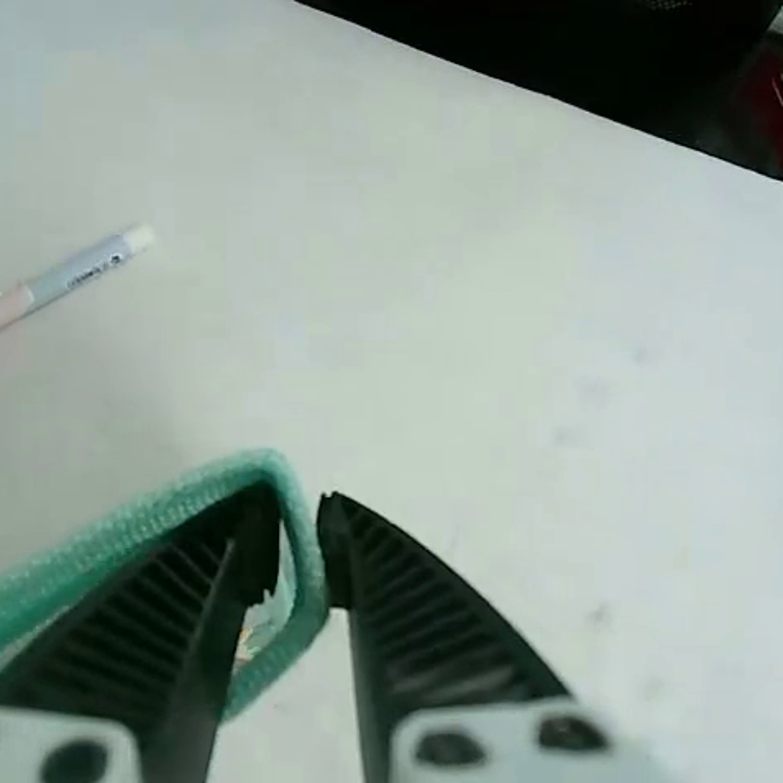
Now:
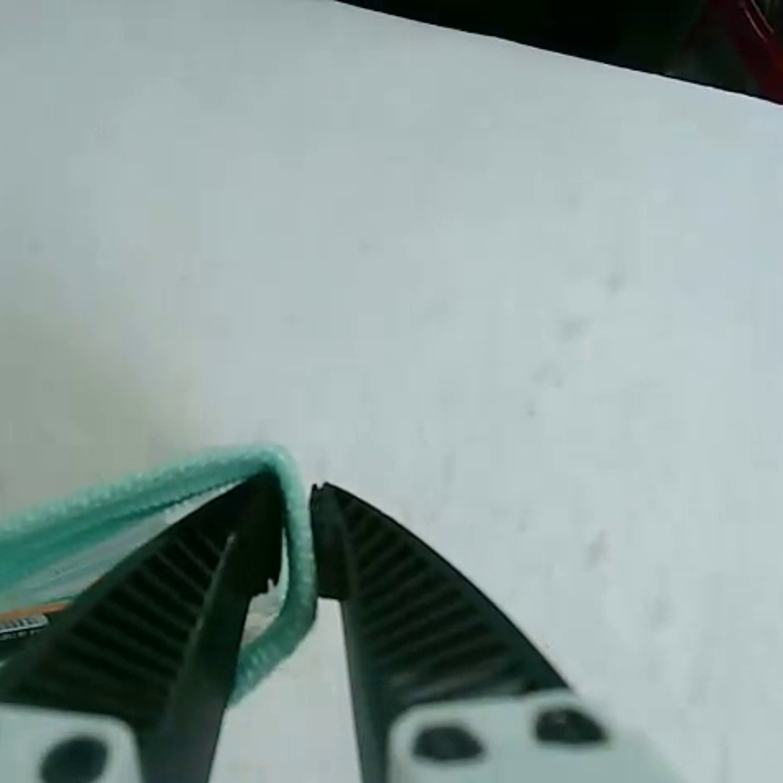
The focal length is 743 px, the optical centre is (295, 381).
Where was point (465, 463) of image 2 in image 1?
[485, 524]
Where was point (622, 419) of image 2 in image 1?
[631, 498]
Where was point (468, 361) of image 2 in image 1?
[494, 431]
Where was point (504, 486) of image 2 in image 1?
[519, 549]
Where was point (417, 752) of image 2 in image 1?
on the gripper
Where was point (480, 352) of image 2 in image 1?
[505, 423]
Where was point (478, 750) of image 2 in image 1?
on the gripper
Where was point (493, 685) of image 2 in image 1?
on the gripper
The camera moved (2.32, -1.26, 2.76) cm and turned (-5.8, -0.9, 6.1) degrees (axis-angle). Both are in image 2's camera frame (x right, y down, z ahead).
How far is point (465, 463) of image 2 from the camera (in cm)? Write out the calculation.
Match in image 1: (485, 524)
Lens distortion: small
Without the rotation = (485, 524) rotated by (5.8, 0.9, -6.1) degrees = (505, 427)
Disparity in x = 505 - 465 = 40 px
Pixels from centre = 505 - 295 = 210 px
Depth = (focal length · move right - pixels from centre · move ahead) / disparity = (743 · 2.32 - 210 · 2.76) / 40 = (1723.76 - 579.6) / 40 = 1144.16 / 40 = 28.6 cm
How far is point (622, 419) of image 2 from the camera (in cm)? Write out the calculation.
Match in image 1: (631, 498)
Lens distortion: small
Without the rotation = (631, 498) rotated by (5.8, 0.9, -6.1) degrees = (649, 386)
Disparity in y = 386 - 419 = -33 px
Pixels from centre = 386 - 381 = 5 px
Depth = (focal length · move down - pixels from centre · move ahead) / disparity = (743 · (-1.26) - 5 · 2.76) / (-33) = (-936.18 - 13.8) / (-33) = -949.98 / (-33) = 28.8 cm
